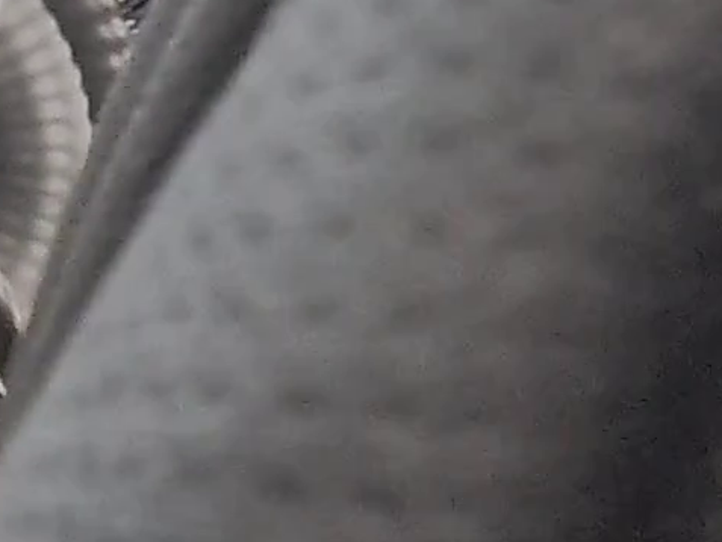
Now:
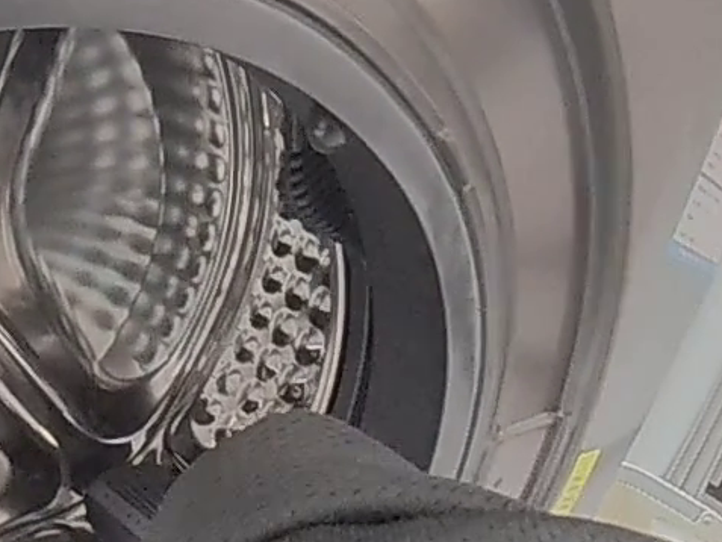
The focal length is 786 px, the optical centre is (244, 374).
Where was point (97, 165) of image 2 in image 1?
[25, 132]
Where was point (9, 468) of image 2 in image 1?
out of view
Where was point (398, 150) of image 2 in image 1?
out of view
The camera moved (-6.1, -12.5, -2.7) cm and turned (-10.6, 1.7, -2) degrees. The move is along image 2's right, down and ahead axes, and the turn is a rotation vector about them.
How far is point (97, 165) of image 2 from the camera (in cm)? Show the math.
Same point in image 1: (25, 132)
Lens distortion: too large to triangulate
Depth by eye: about 49.3 cm
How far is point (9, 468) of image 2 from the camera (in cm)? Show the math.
Same point in image 1: out of view, so can't triangulate
Depth by eye: about 54.6 cm
